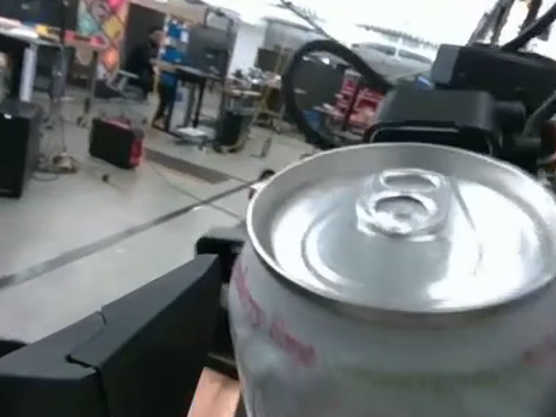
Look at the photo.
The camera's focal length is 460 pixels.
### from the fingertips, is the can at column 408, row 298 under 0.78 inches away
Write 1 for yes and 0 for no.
0

